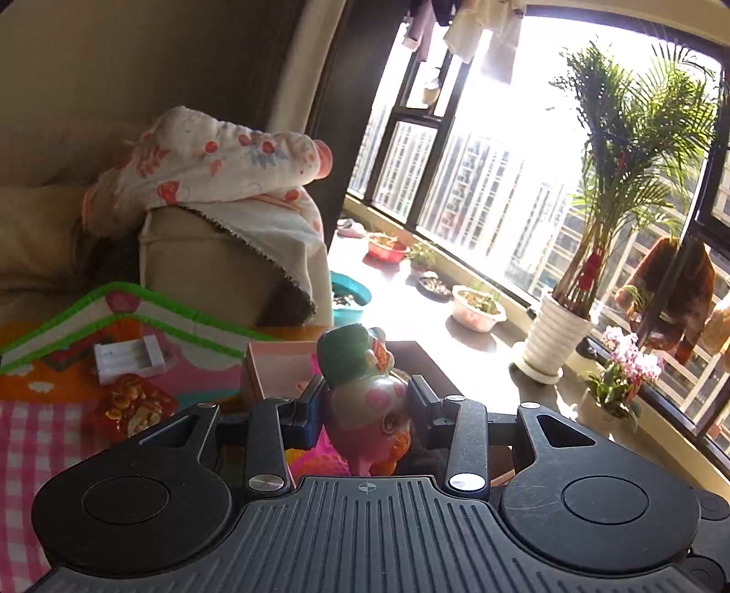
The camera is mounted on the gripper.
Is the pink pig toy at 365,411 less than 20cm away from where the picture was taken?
yes
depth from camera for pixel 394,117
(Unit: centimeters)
293.7cm, roughly.
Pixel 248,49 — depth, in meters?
The depth is 0.869m.
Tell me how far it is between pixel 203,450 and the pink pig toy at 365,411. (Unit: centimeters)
Close to 6.3cm.
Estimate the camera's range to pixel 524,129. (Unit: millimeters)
Somewhere near 2011mm.
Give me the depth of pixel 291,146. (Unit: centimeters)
That's 47.1cm.
